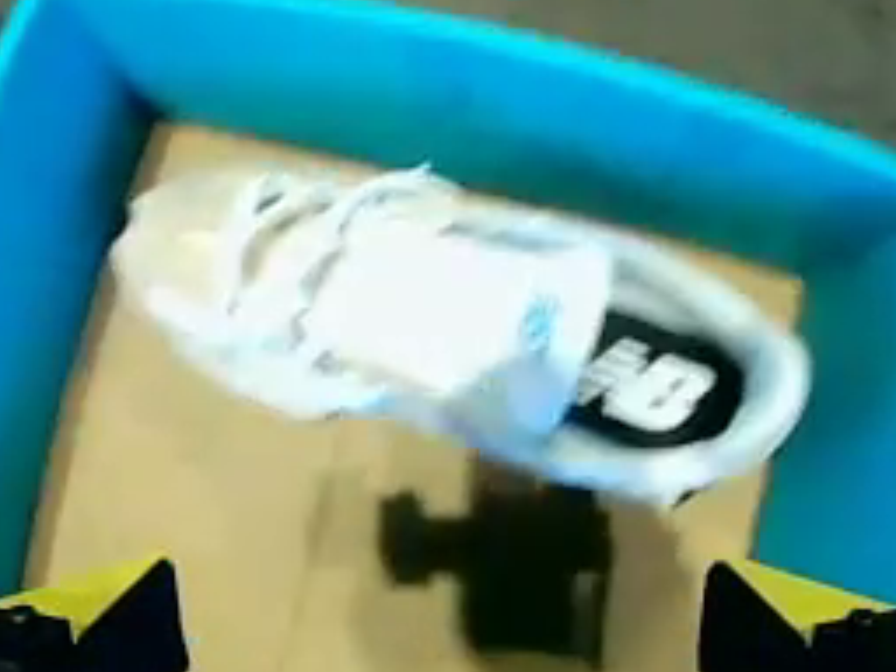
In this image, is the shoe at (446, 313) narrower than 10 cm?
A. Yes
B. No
A
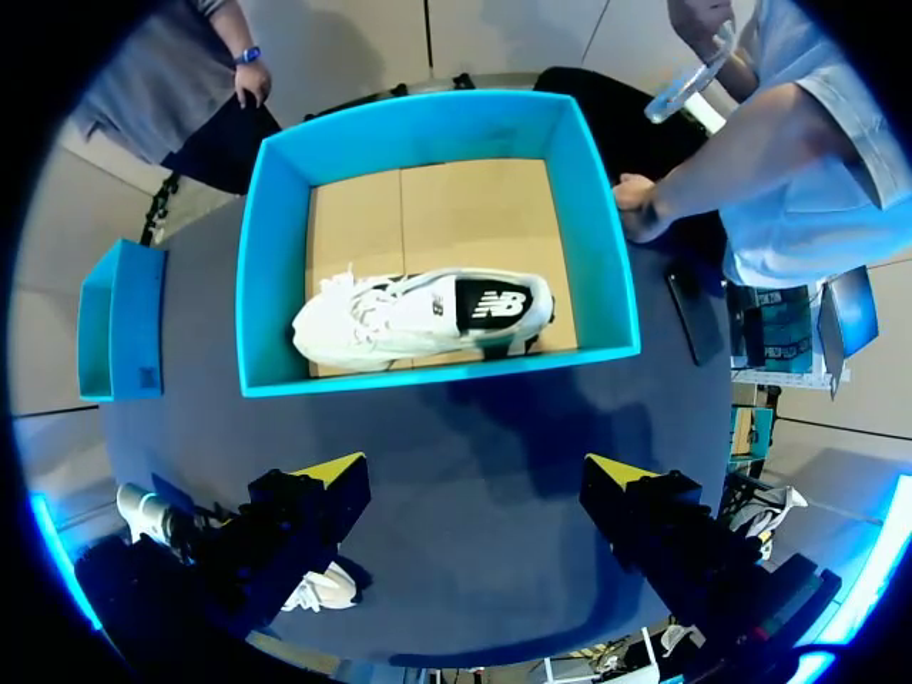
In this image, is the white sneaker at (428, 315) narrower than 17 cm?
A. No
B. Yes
B
